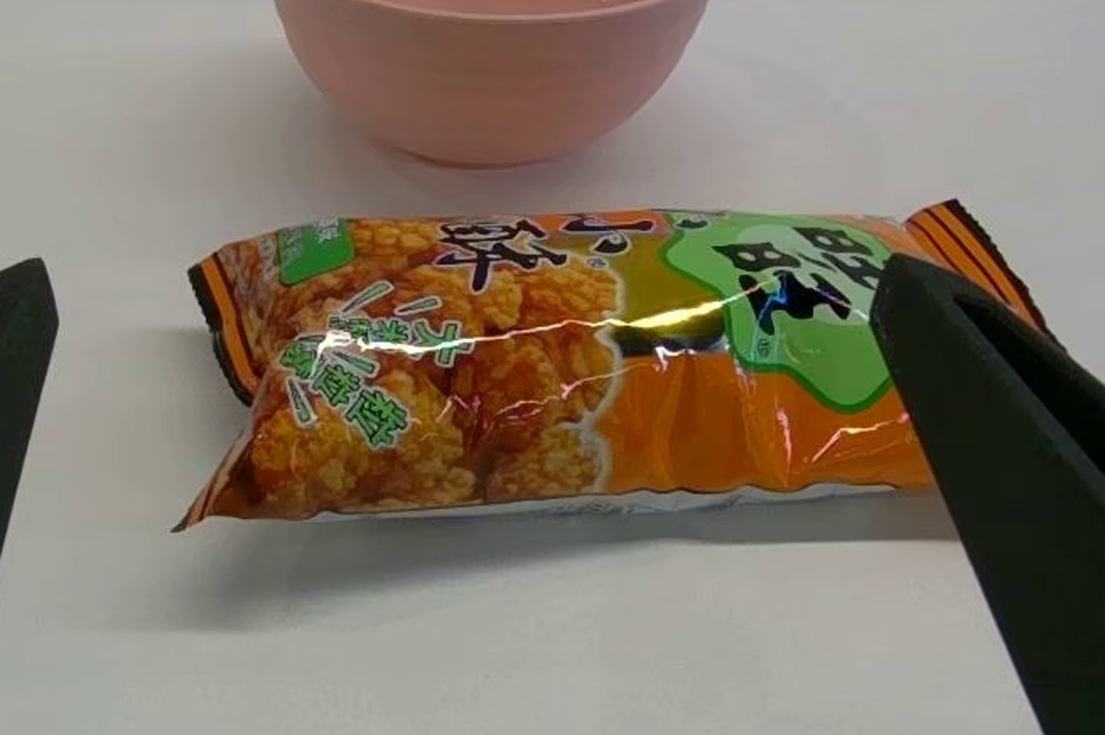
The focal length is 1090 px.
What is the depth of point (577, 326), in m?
0.24
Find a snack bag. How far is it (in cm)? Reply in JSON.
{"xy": [572, 358], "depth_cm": 23.2}
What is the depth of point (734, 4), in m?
0.47
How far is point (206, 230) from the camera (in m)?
0.34
